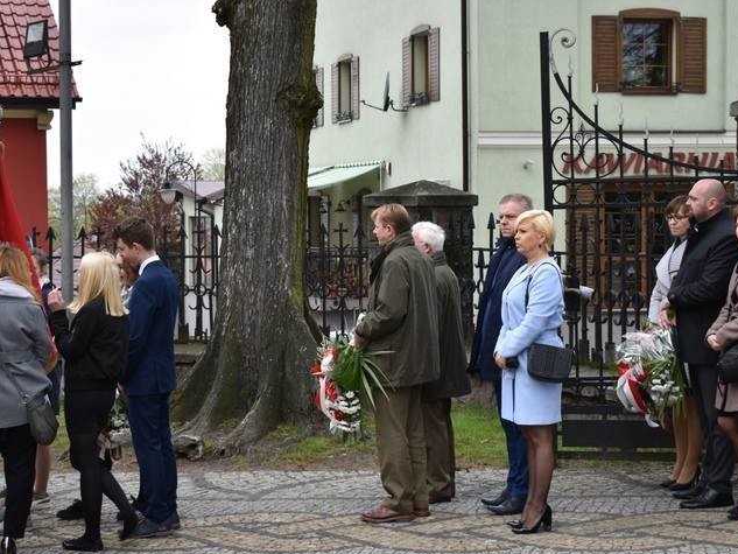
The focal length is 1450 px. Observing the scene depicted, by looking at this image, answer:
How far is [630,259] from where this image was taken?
843 inches

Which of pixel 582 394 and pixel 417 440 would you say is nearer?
pixel 417 440

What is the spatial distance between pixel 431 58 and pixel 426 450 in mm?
22322

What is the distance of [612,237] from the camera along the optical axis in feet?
39.9

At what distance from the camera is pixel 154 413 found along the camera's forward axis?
28.6 feet

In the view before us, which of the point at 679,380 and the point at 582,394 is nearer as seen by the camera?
the point at 679,380

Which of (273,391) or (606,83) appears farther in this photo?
(606,83)

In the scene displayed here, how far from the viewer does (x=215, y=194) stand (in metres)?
45.8

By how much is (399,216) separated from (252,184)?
333cm

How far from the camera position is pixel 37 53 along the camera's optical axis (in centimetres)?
1705

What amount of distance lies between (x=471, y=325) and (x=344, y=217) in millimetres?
23040

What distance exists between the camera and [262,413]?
11.8 metres

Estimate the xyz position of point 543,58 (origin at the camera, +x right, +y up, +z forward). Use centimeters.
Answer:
(129, 161, 1073)

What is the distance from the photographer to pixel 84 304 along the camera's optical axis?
8393 millimetres

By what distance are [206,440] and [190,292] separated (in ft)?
11.6

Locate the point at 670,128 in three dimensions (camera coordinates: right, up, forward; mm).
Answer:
(5844, 2865, 28063)

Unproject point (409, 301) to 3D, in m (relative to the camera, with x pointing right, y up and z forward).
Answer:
(0.26, -0.15, 9.06)

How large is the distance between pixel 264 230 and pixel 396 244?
3250mm

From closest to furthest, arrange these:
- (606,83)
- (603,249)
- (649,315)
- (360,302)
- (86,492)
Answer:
(86,492), (649,315), (360,302), (603,249), (606,83)

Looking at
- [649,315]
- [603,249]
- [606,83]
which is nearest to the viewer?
[649,315]

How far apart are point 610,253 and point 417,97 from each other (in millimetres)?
20372

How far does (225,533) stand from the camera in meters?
8.86

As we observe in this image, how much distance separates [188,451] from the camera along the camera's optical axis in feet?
37.7
